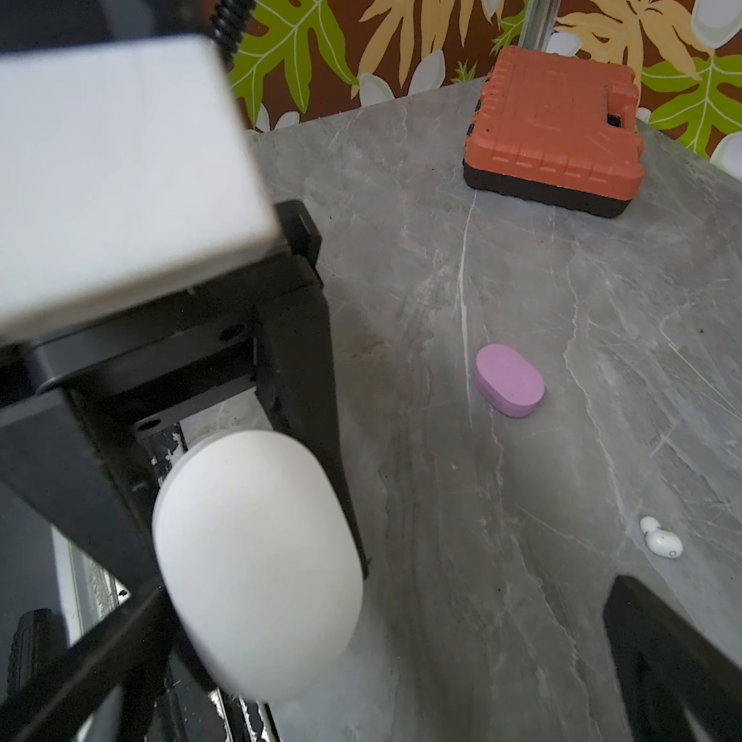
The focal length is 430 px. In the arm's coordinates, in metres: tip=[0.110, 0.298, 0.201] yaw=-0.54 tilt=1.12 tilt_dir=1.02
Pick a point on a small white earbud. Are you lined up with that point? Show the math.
Small white earbud: pixel (662, 542)
Spot straight below the gripper: (370, 669)
Offset right in the picture ≈ 0.192 m
Offset up in the picture ≈ 0.064 m
Picture right, in the arm's axes = (cos(yaw), sin(yaw)) = (cos(-0.54), sin(-0.54)) = (0.858, -0.514)
Picture up, in the arm's axes = (-sin(yaw), cos(yaw)) = (0.514, 0.858)
Move = offset right * picture right + offset up * picture up = 0.192 * (0.858, -0.514) + 0.064 * (0.514, 0.858) = (0.198, -0.044) m
Target = tip + move = (0.110, 0.298) + (0.198, -0.044) = (0.308, 0.254) m
Distance to move = sqrt(0.198^2 + (-0.044)^2) = 0.203 m
Lined up (within 0.02 m)? 0.203 >= 0.02, so no
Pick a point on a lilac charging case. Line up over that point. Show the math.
Lilac charging case: pixel (506, 375)
Spot straight below the gripper: (370, 669)
Offset right in the picture ≈ 0.103 m
Offset up in the picture ≈ 0.177 m
Picture right, in the arm's axes = (cos(yaw), sin(yaw)) = (cos(-0.54), sin(-0.54)) = (0.858, -0.514)
Picture up, in the arm's axes = (-sin(yaw), cos(yaw)) = (0.514, 0.858)
Move = offset right * picture right + offset up * picture up = 0.103 * (0.858, -0.514) + 0.177 * (0.514, 0.858) = (0.179, 0.099) m
Target = tip + move = (0.110, 0.298) + (0.179, 0.099) = (0.289, 0.397) m
Distance to move = sqrt(0.179^2 + 0.099^2) = 0.205 m
Lined up to begin with (within 0.02 m)? 0.205 >= 0.02, so no
